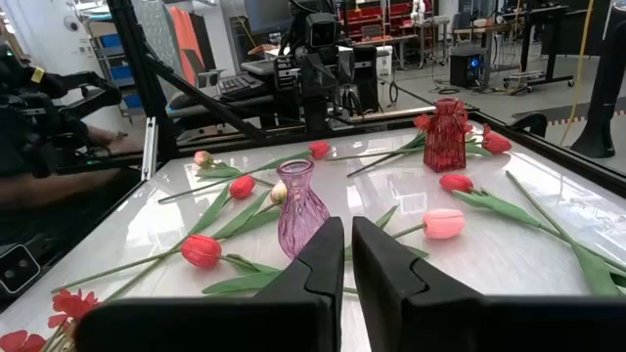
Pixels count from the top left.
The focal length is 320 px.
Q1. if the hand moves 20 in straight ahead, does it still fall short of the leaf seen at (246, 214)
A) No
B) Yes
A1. A)

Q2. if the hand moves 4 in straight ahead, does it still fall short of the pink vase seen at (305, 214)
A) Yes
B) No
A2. A)

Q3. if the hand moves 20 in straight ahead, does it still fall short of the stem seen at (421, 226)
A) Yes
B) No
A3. B)

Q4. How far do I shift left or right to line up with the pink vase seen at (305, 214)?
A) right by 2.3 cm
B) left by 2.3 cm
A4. B)

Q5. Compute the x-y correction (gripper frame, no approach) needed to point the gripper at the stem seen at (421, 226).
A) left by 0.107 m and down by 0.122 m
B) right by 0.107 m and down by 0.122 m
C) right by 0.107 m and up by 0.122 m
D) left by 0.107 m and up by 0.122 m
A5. B)

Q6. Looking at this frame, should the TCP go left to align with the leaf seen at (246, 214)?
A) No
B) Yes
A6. B)

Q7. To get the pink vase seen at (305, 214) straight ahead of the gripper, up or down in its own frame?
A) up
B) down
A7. B)

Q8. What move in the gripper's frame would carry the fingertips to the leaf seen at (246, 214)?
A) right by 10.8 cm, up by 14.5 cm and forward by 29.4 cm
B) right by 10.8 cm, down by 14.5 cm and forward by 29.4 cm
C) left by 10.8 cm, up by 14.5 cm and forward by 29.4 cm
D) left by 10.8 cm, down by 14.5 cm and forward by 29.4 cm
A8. D)

